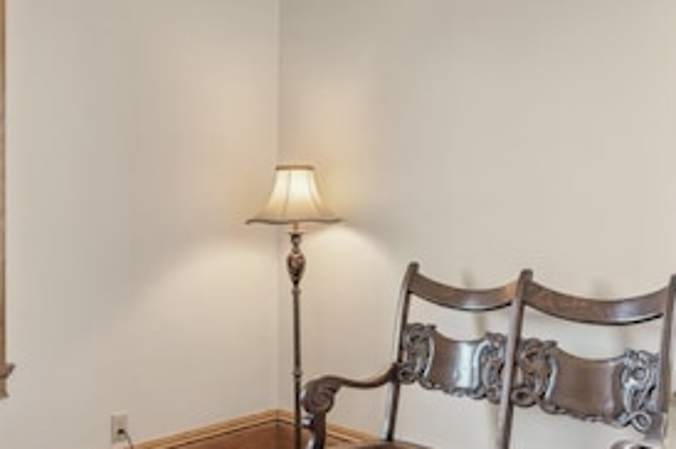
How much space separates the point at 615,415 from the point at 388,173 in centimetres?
142

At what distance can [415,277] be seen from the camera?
2828 mm

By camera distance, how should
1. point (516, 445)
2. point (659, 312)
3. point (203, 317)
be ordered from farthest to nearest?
point (203, 317)
point (516, 445)
point (659, 312)

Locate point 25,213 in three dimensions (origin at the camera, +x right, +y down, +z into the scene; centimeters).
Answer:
(-120, -4, 275)

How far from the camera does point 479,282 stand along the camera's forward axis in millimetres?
2883

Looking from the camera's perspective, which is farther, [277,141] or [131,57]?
[277,141]

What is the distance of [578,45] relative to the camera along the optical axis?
2620 millimetres

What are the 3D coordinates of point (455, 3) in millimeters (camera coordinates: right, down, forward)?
(470, -889, 2990)

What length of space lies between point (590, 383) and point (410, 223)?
42.4 inches

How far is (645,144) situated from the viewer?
246 cm

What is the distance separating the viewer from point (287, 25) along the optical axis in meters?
3.68

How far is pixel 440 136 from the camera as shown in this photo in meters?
3.03

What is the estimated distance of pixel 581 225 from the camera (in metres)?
2.60

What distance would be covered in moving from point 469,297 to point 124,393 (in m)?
1.52

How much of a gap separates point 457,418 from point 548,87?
1335 millimetres

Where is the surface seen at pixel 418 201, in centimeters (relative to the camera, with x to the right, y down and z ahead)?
(34, -10, 310)

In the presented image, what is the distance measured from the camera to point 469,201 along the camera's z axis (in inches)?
115

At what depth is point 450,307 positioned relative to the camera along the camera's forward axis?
273 centimetres

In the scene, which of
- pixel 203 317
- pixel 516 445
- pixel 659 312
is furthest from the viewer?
pixel 203 317

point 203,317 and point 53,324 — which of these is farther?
point 203,317

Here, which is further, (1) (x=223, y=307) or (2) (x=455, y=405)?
(1) (x=223, y=307)

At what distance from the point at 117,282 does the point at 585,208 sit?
74.2 inches

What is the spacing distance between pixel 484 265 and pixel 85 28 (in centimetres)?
186
